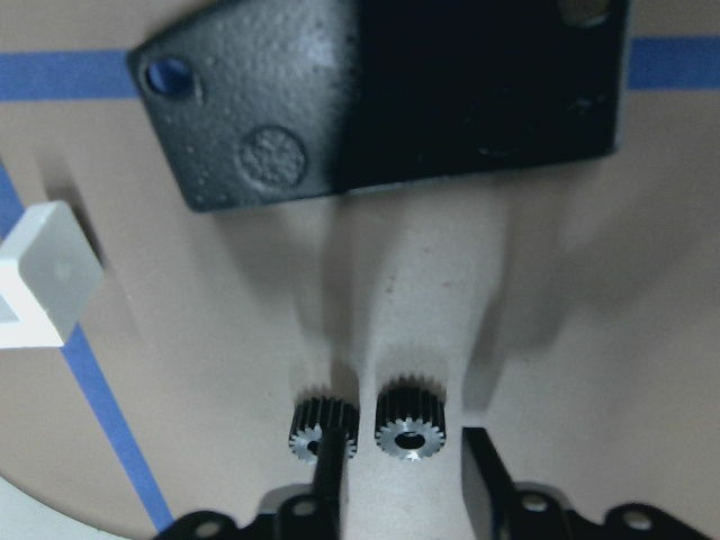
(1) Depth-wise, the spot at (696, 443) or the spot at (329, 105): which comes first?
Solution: the spot at (329, 105)
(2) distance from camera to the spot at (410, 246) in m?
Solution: 0.129 metres
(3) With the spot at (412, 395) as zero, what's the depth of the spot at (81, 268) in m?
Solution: -0.028 metres
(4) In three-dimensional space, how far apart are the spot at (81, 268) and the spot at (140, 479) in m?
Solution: 0.108 metres
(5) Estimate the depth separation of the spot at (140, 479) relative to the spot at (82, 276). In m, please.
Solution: 0.070 metres
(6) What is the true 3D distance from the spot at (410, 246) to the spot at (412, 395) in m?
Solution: 0.052 metres
